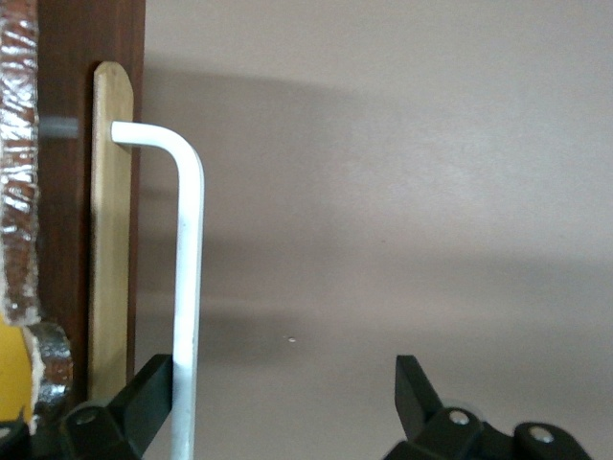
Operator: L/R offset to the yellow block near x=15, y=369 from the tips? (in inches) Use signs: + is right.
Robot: -4.4
